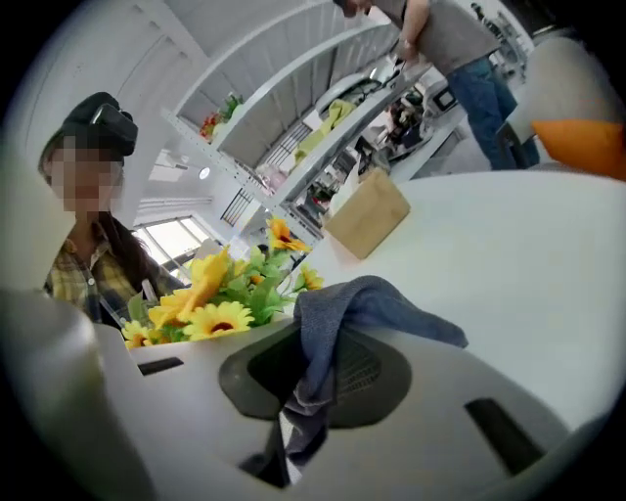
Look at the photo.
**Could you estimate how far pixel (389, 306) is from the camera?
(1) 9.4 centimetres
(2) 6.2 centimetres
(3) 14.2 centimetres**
(1) 9.4 centimetres

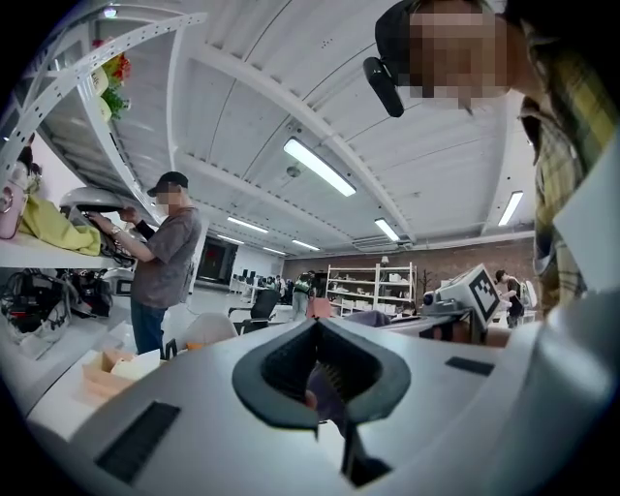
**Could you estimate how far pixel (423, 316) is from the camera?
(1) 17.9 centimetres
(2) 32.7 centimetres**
(1) 17.9 centimetres

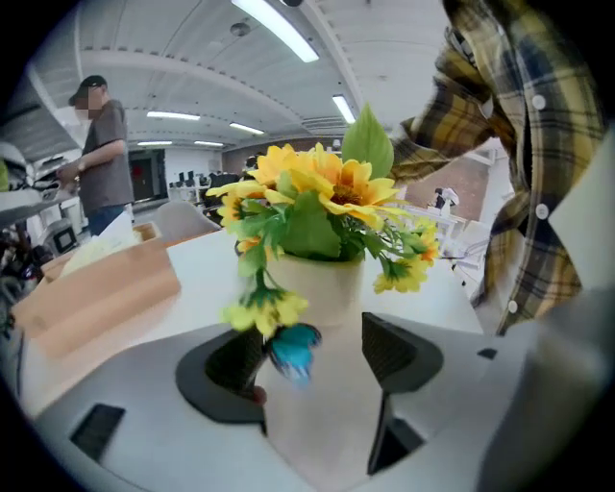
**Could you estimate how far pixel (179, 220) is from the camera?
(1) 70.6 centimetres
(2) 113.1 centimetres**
(1) 70.6 centimetres

